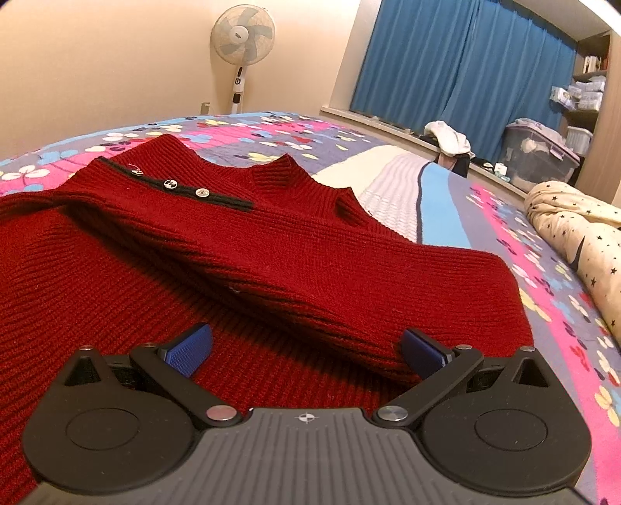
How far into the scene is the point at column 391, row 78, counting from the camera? Approx. 203.7cm
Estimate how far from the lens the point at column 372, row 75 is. Approx. 208.5cm
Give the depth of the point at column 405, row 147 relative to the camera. Approx. 172.8cm
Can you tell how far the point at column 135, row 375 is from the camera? Approx. 7.6cm
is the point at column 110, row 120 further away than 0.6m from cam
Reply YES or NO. YES
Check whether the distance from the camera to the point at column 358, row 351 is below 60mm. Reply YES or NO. NO
